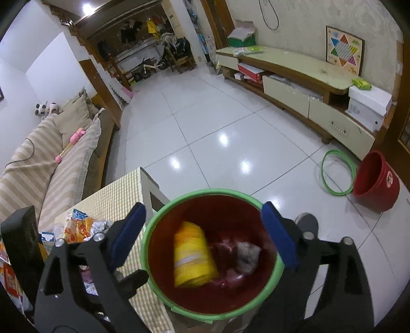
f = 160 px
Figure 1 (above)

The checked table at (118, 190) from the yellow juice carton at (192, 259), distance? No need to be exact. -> About 305 mm.
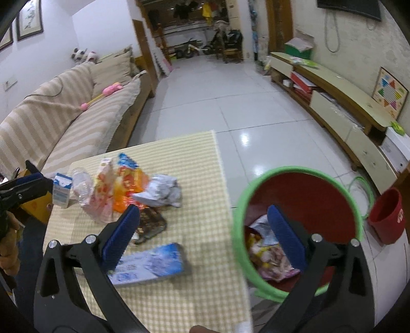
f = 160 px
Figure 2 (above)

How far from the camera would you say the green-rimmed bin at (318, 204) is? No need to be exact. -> About 271 mm.
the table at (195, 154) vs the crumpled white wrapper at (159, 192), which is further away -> The table.
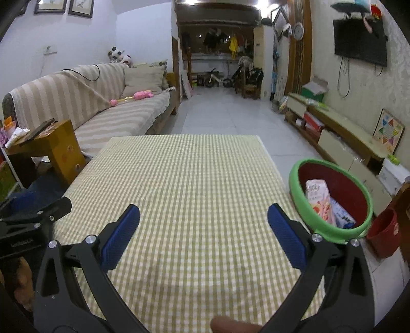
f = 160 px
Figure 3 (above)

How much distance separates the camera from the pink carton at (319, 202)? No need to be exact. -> About 282 mm.
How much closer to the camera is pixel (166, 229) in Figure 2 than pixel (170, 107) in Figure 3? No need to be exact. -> 1423 mm.
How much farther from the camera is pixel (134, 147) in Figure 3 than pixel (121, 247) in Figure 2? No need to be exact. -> 390 mm.
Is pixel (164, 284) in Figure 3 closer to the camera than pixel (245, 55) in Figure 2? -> Yes.
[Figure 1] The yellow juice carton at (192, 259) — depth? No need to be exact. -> About 238 mm.
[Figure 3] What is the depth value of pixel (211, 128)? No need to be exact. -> About 1685 mm.
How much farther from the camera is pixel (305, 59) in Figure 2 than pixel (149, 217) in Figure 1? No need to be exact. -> 852 mm.
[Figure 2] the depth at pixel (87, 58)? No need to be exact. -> About 1234 mm.
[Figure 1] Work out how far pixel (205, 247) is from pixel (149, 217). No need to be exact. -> About 155 mm.
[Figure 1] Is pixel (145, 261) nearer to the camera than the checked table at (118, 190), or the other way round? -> Pixel (145, 261).
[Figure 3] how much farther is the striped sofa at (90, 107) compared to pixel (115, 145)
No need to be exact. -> About 491 mm.
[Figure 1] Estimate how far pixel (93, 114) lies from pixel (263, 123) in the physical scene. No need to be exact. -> About 1741 mm.
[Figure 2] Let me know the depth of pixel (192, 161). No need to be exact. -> About 359 mm.
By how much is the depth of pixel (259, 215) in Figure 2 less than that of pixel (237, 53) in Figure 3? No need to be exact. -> 3425 mm.
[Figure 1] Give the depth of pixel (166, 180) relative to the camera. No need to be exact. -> About 998 mm.
